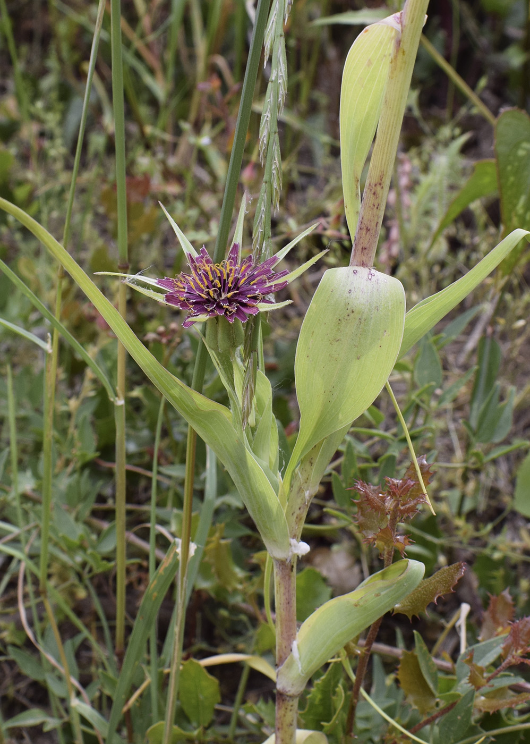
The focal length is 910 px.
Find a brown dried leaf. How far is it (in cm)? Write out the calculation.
Position in the image: (430, 590)
Edge pixels: (394, 612), (464, 563)
Apparent span = √((464 - 394)² + (612 - 563)²) = 85 px
True span ≈ 2.5 cm
Distance from the camera = focal length · true span / apparent span = 910 · 2.5 / 85 = 26.8 cm
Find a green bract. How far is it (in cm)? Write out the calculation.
Position in the image: (345, 349)
Edge pixels: (290, 470), (374, 271)
Apparent span = √((374 - 290)² + (470 - 271)²) = 216 px
True span ≈ 5.4 cm
Distance from the camera = focal length · true span / apparent span = 910 · 5.4 / 216 = 22.8 cm
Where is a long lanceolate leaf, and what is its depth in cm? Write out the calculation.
Position in the image: (364, 105)
Edge pixels: (350, 234), (378, 22)
Apparent span = √((378 - 350)² + (234 - 22)²) = 214 px
True span ≈ 5.5 cm
Distance from the camera = focal length · true span / apparent span = 910 · 5.5 / 214 = 23.4 cm
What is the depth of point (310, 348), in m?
0.228
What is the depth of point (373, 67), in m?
0.228
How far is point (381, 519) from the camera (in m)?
0.260
